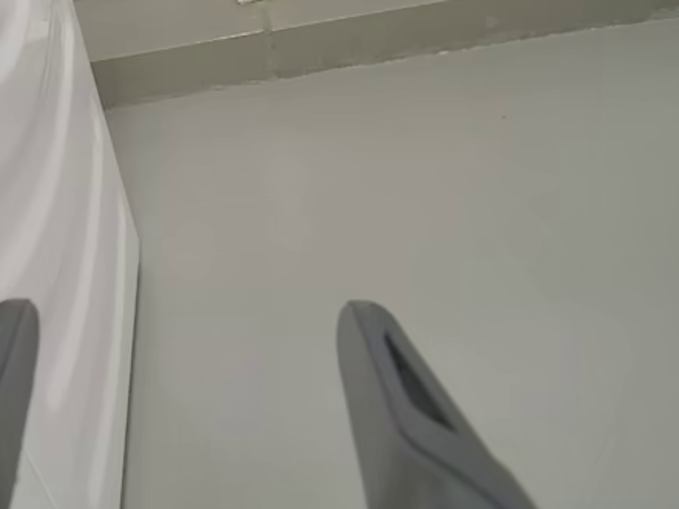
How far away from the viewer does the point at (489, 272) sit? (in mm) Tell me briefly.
Estimated at 722 mm.

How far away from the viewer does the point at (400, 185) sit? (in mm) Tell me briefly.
Estimated at 823 mm.

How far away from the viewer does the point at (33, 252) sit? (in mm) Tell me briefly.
Estimated at 414 mm.

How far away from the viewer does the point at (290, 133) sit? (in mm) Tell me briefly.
Estimated at 911 mm.

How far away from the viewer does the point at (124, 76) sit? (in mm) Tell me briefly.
Estimated at 972 mm.

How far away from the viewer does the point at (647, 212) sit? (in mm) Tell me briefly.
Estimated at 768 mm.

